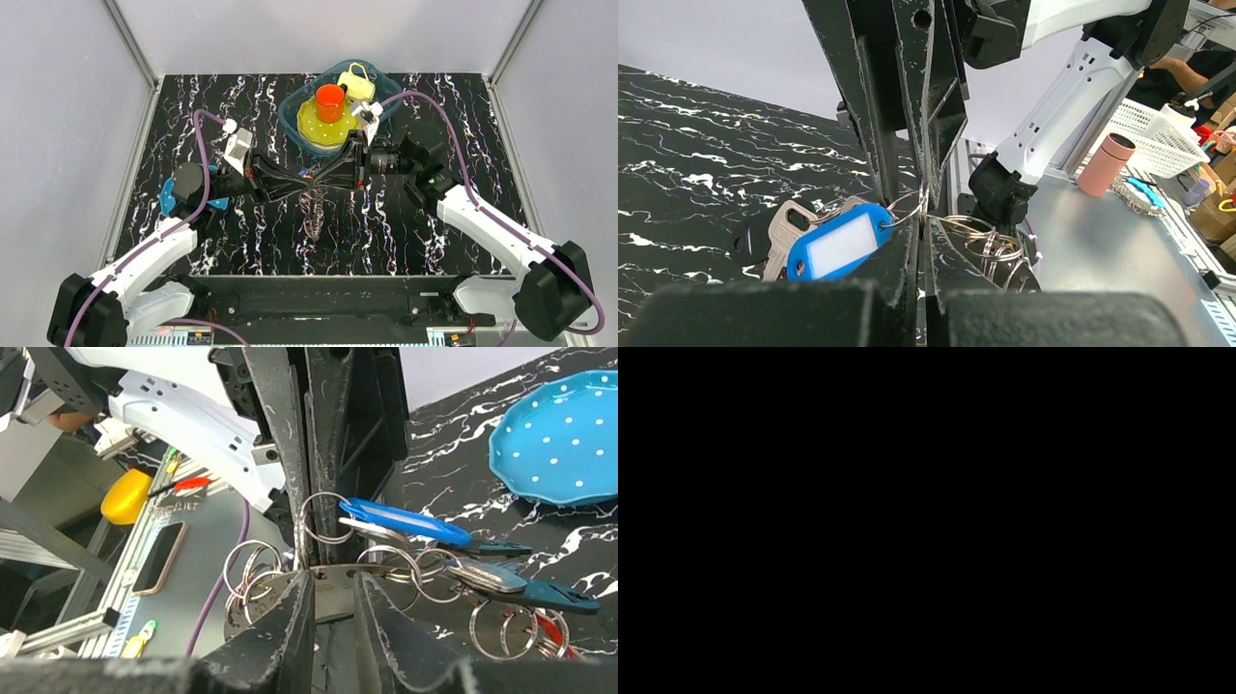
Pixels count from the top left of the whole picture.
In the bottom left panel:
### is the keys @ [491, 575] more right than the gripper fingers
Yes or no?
Yes

